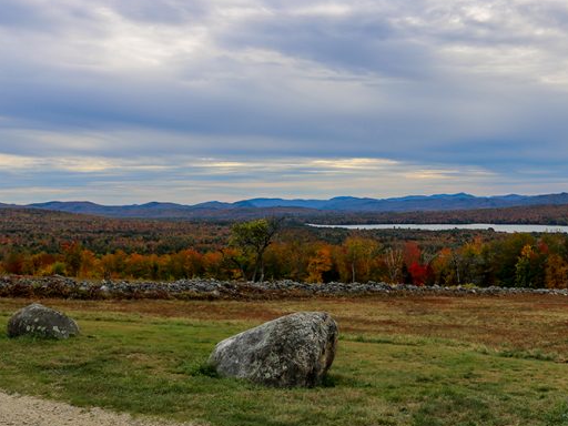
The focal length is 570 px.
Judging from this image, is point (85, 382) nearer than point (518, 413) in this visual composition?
No

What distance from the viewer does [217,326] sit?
96.1 feet

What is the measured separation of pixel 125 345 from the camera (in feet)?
65.0

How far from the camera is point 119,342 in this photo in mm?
20539

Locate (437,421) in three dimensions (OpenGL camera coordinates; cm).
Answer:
(327, -442, -1186)

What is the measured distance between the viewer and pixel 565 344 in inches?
1072

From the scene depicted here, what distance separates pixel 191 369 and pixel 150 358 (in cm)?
232

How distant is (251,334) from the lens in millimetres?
16189

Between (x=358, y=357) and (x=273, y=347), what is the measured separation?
6.37 meters

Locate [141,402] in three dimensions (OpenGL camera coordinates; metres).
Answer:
(-3.18, -4.26, -13.18)

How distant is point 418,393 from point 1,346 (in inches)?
528

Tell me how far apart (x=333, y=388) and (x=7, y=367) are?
9194 mm

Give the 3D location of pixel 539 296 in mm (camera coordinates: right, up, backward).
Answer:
(28102, -9268, -60161)

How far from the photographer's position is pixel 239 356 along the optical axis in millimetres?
15789

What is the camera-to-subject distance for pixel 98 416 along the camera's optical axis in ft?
40.4

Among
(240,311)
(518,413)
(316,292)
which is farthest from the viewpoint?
(316,292)

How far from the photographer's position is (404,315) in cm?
4045

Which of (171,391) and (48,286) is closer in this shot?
(171,391)

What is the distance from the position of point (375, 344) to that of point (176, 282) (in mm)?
28511

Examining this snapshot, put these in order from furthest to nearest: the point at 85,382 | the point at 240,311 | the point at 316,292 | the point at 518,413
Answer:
the point at 316,292 > the point at 240,311 > the point at 85,382 > the point at 518,413

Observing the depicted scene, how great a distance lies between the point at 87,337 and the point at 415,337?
49.7 ft

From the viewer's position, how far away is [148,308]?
38.2 m

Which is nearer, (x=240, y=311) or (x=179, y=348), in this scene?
(x=179, y=348)
